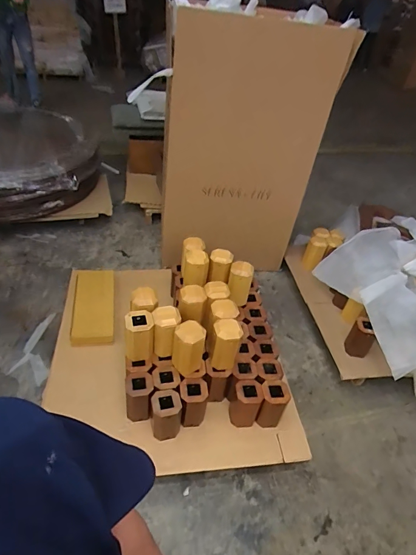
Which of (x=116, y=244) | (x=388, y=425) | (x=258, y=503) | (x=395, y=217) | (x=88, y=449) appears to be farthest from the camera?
(x=116, y=244)

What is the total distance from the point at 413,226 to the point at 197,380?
1717mm

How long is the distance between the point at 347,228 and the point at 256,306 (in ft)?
3.488

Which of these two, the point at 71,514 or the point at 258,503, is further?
the point at 258,503

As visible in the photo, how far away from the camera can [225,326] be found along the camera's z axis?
136.5 cm

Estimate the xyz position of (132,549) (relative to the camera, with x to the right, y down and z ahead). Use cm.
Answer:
(-9.2, 33.1, 44.5)

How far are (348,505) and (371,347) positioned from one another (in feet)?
2.335

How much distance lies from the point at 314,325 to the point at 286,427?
78.7cm

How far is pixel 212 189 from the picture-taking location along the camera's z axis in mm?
2207

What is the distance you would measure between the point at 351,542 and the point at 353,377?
0.704 metres

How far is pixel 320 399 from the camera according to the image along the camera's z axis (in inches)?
69.07

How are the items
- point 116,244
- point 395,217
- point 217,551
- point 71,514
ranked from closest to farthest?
point 71,514 < point 217,551 < point 395,217 < point 116,244

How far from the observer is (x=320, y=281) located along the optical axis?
7.423ft

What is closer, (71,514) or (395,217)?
(71,514)

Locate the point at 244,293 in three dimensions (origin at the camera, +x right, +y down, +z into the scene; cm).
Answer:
(17.2, 7.8, 174.4)

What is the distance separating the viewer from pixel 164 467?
1.328 meters

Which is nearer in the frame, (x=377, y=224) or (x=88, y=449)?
(x=88, y=449)

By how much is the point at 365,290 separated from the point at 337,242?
2.078ft

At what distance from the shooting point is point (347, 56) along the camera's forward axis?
5.754 ft

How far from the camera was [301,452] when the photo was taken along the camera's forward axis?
1403 millimetres

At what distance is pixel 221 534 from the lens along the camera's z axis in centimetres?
127.4

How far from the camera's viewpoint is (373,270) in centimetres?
211.7

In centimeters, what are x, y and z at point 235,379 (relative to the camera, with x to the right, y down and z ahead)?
(11.0, 41.1, 149.3)
